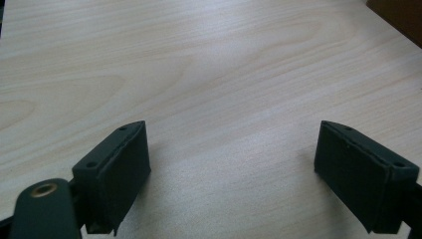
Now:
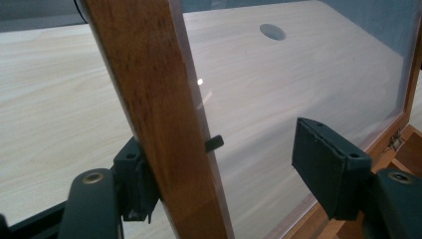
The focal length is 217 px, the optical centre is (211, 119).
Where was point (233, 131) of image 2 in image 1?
out of view
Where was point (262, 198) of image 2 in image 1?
out of view
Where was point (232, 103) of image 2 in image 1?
out of view
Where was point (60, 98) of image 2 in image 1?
out of view
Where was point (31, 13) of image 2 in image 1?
out of view
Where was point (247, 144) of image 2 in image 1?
out of view
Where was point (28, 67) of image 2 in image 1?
out of view
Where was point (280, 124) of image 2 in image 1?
out of view
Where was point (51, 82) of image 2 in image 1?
out of view
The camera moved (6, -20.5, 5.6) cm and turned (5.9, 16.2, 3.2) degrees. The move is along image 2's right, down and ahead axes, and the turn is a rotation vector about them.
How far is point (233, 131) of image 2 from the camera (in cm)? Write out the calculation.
Match in image 1: out of view, so can't triangulate
Estimated depth ≈ 23.5 cm
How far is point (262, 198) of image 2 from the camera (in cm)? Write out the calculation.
Match in image 1: out of view, so can't triangulate
Estimated depth ≈ 19.8 cm
